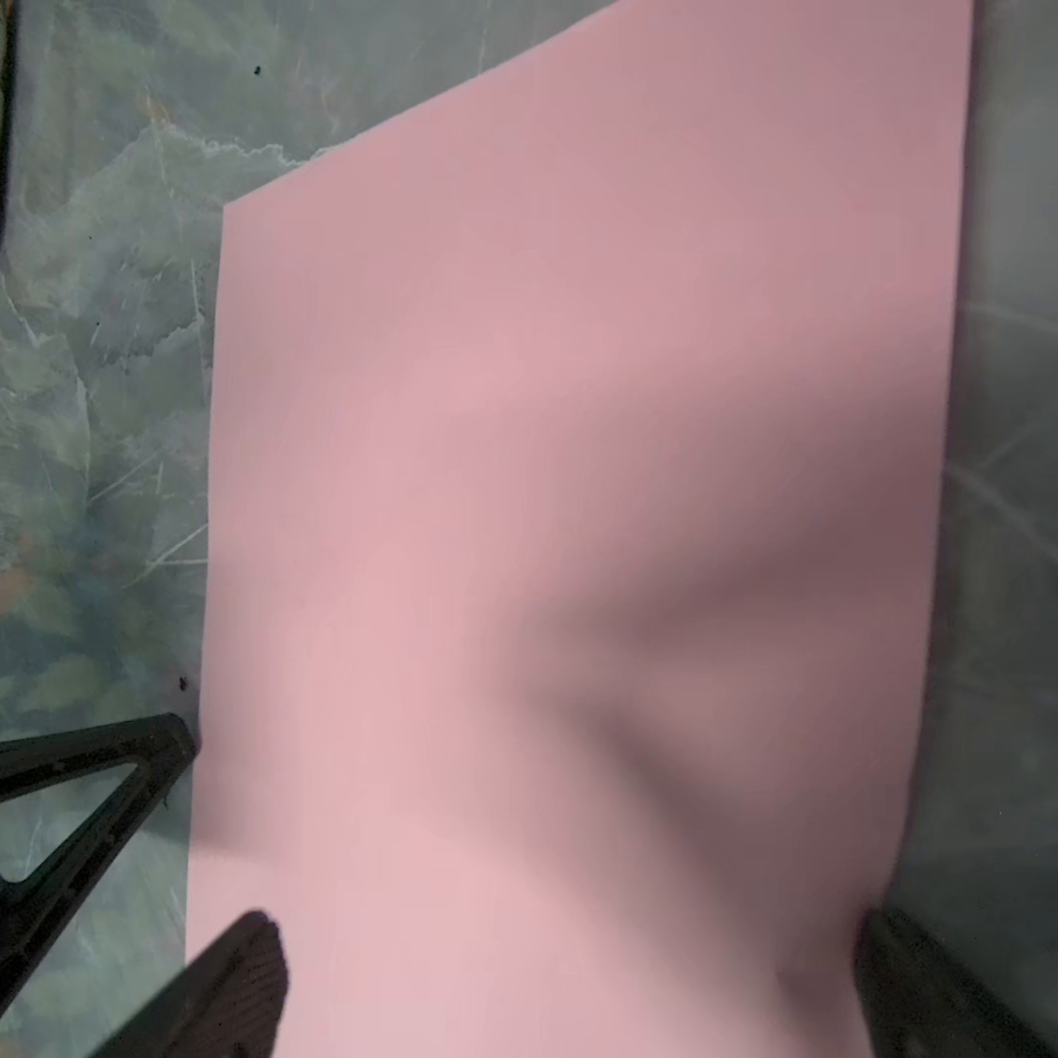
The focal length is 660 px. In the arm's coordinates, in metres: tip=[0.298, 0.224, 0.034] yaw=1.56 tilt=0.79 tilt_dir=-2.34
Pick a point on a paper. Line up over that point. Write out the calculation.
Paper: pixel (586, 320)
Where the gripper would land: (650, 885)
Gap right in the image ≈ -0.011 m
Gap up in the image ≈ 0.097 m
Image right, in the arm's axes = (cos(yaw), sin(yaw)) = (cos(1.56), sin(1.56)) = (0.011, 1.000)
Image up, in the arm's axes = (-sin(yaw), cos(yaw)) = (-1.000, 0.011)
Move = gap right * image right + gap up * image up = -0.011 * (0.011, 1.000) + 0.097 * (-1.000, 0.011) = (-0.097, -0.010) m
Goal = tip + move = (0.298, 0.224) + (-0.097, -0.010) = (0.201, 0.214) m
Length of the move = sqrt((-0.097)^2 + (-0.010)^2) = 0.098 m
Lined up before moving (within 0.02 m)? 0.098 >= 0.02, so no
